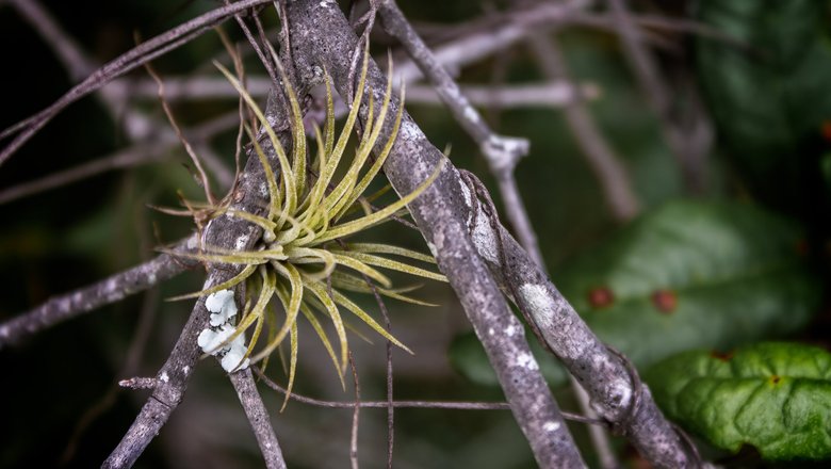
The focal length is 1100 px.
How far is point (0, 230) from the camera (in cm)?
50.3
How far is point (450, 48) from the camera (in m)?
0.471
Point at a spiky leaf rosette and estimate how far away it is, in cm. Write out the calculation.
Location: (316, 231)
Endpoints: (291, 385), (364, 52)
Size in the image = sqrt((364 - 291)**2 + (385 - 52)**2) = 341 px
True size ~ 9.6 cm
Distance from the camera = focal length * true size / size in the image = 1100 * 9.6 / 341 = 31.0 cm
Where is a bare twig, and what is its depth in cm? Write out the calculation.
Location: (414, 93)
Endpoints: (120, 89), (598, 93)
Size in the image = sqrt((598 - 120)**2 + (93 - 89)**2) = 478 px
True size ~ 21.5 cm
Distance from the camera = focal length * true size / size in the image = 1100 * 21.5 / 478 = 49.5 cm
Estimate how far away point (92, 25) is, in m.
0.510
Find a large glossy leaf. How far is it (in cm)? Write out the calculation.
Location: (681, 284)
Endpoints: (454, 344), (802, 255)
Size in the image = sqrt((802 - 454)**2 + (344 - 255)**2) = 359 px
True size ~ 13.8 cm
Distance from the camera = focal length * true size / size in the image = 1100 * 13.8 / 359 = 42.3 cm
